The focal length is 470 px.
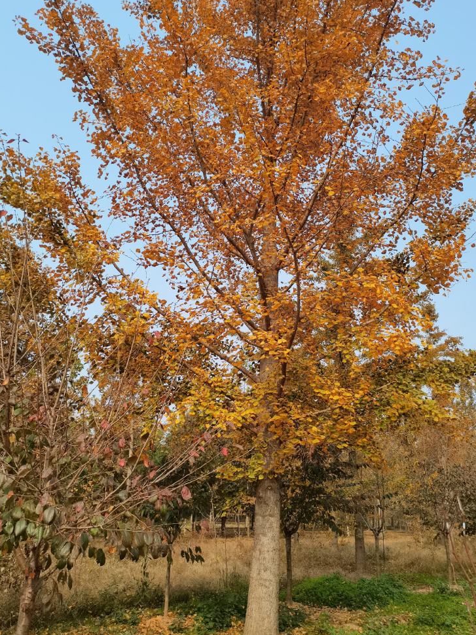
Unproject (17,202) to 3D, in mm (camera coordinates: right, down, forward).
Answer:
(-3407, -1775, 7317)

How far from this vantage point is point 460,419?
747 cm

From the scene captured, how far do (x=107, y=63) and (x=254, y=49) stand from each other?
2.81 metres

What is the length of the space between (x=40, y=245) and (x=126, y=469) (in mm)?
4958

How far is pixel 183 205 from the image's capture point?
8.69 metres

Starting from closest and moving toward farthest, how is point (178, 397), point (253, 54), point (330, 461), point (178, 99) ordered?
point (178, 99) → point (178, 397) → point (253, 54) → point (330, 461)

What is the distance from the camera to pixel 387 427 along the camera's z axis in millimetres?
7759

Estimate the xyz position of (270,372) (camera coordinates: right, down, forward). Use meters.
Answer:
(0.55, 0.91, 7.83)

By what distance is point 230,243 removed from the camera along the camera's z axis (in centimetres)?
809

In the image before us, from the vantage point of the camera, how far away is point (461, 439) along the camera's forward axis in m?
8.10

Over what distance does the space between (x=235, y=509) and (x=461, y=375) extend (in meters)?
5.90

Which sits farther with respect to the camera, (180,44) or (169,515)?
(169,515)

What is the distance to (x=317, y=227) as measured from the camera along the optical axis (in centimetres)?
853

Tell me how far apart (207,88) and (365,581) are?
1316 centimetres

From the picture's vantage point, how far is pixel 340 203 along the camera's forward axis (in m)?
6.67

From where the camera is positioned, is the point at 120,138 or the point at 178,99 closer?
the point at 178,99

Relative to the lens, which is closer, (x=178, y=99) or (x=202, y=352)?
(x=178, y=99)

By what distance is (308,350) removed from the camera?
889cm

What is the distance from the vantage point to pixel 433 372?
741cm

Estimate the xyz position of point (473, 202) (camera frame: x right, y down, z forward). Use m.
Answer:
(4.14, -2.02, 8.21)

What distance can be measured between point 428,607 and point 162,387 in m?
8.50

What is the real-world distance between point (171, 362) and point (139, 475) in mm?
3541

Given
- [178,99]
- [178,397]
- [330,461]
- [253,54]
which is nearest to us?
[178,99]
